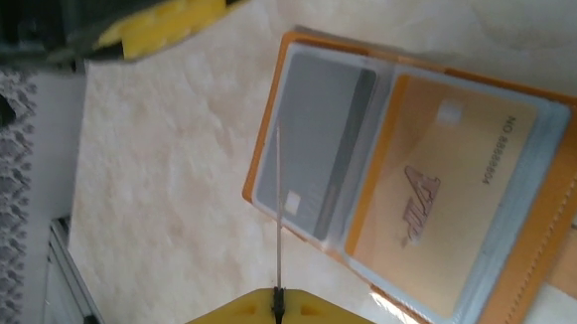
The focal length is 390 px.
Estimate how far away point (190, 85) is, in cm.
30.9
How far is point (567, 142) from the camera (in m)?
0.123
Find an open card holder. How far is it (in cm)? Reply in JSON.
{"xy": [521, 268], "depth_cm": 13.6}
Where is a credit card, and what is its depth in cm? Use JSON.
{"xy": [324, 134], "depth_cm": 19.2}
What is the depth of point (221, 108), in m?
0.277
